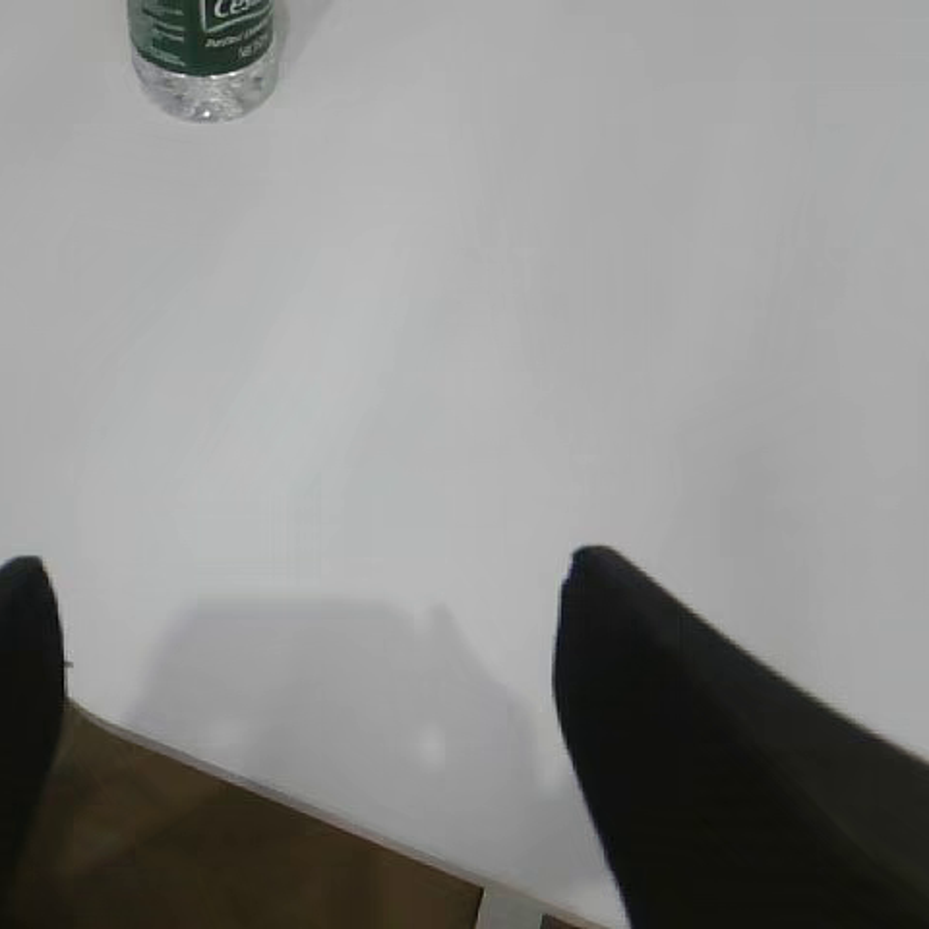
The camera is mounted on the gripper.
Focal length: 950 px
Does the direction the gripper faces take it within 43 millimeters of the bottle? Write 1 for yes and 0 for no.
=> 0
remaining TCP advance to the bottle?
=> ~284 millimeters.
